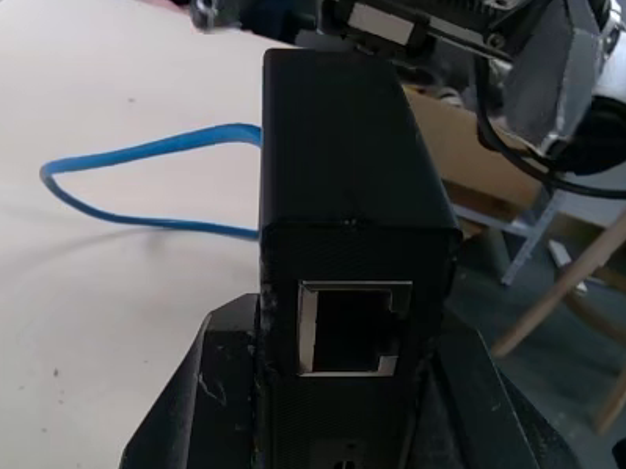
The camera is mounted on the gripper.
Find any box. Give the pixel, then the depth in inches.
column 349, row 276, 3 inches

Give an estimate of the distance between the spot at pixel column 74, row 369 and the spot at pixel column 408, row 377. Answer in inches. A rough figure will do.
Estimated: 9 inches.

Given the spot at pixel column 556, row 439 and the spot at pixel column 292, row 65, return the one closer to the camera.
The spot at pixel column 556, row 439 is the nearer one.

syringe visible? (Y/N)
N

